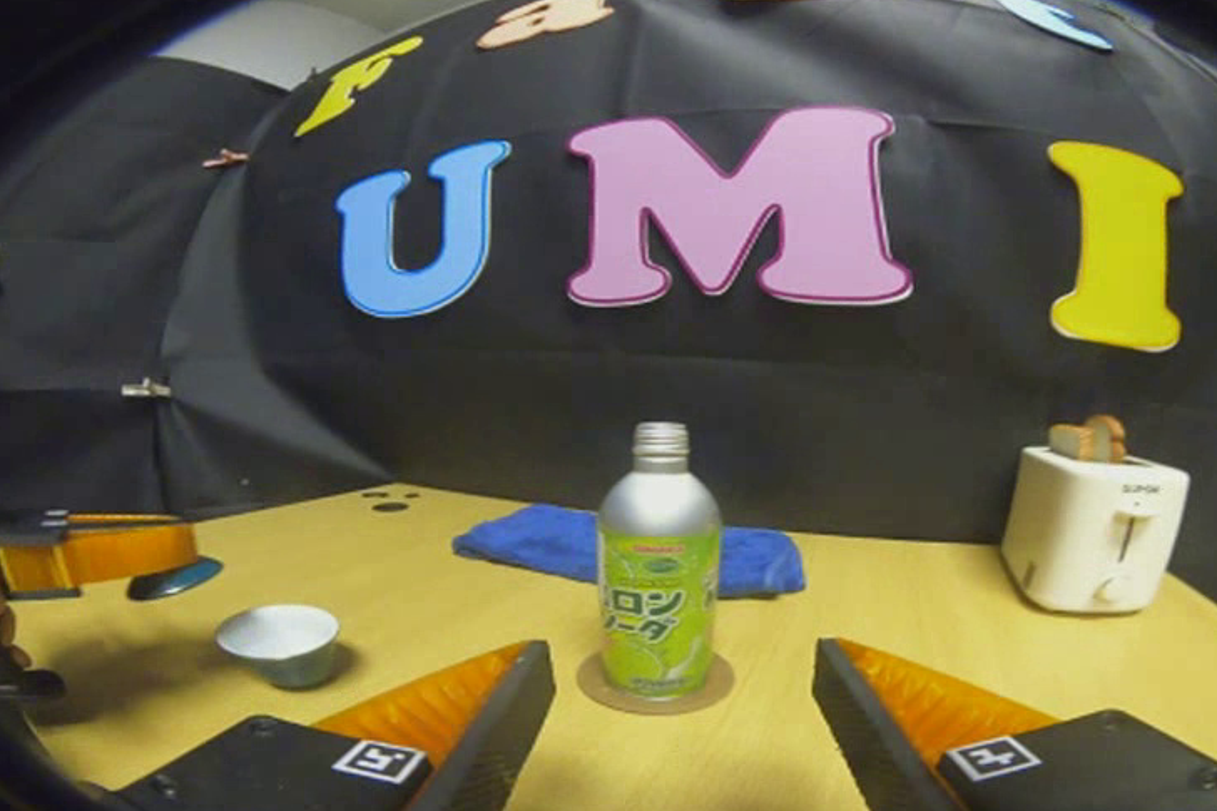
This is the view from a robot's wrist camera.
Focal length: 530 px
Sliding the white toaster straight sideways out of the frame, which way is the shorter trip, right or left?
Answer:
right
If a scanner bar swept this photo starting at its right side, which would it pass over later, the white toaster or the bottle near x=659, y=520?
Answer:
the bottle
